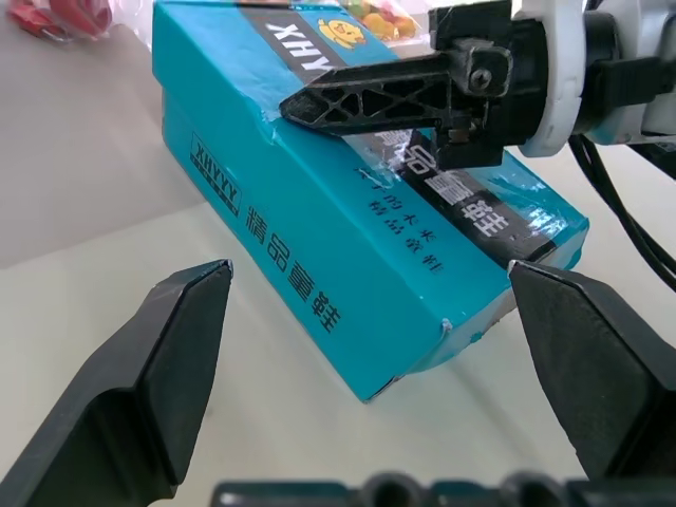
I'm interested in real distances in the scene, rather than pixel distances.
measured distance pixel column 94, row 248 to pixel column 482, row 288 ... 0.192 metres.
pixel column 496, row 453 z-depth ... 0.206 metres.
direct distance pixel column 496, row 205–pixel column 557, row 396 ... 0.144 metres.
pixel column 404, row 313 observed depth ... 0.164 metres.
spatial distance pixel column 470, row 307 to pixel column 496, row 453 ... 0.096 metres.
